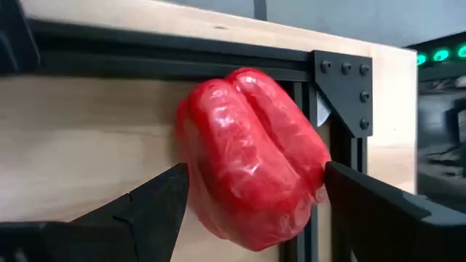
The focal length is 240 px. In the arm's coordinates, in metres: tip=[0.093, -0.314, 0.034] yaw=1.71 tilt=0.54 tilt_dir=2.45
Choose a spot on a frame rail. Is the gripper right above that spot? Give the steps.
Frame rail: at (161, 62)
Where the gripper would land: (260, 170)
Error right in the image ≈ -0.040 m
Error up in the image ≈ 0.054 m
Image right, in the arm's axes = (cos(yaw), sin(yaw)) = (cos(1.71), sin(1.71)) = (-0.139, 0.990)
Image up, in the arm's axes = (-sin(yaw), cos(yaw)) = (-0.990, -0.139)
Move = error right × image right + error up × image up = -0.040 × (-0.139, 0.990) + 0.054 × (-0.990, -0.139) = (-0.048, -0.047) m
Goal = tip + move = (0.093, -0.314) + (-0.048, -0.047) = (0.045, -0.361) m
Distance to move = √((-0.048)² + (-0.047)²) = 0.067 m
Lined up (within 0.02 m)? 0.067 ≥ 0.02, so no
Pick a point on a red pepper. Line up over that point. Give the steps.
Red pepper: at (250, 157)
Where the gripper would land: (260, 170)
Error right in the image ≈ -0.010 m
Error up in the image ≈ 0.007 m
Image right, in the arm's axes = (cos(yaw), sin(yaw)) = (cos(1.71), sin(1.71)) = (-0.139, 0.990)
Image up, in the arm's axes = (-sin(yaw), cos(yaw)) = (-0.990, -0.139)
Move = error right × image right + error up × image up = -0.010 × (-0.139, 0.990) + 0.007 × (-0.990, -0.139) = (-0.006, -0.011) m
Goal = tip + move = (0.093, -0.314) + (-0.006, -0.011) = (0.087, -0.325) m
Distance to move = √((-0.006)² + (-0.011)²) = 0.013 m
Lined up before moving (within 0.02 m)? 0.013 < 0.02, so yes
